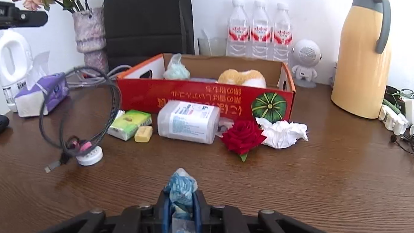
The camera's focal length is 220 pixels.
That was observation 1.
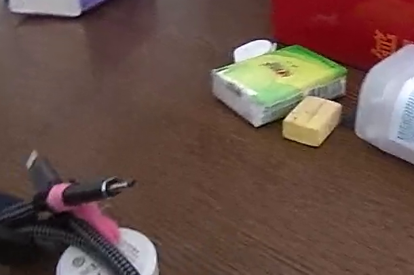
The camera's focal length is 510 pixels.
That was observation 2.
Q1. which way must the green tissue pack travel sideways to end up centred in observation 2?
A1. left

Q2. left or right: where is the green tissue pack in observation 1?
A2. left

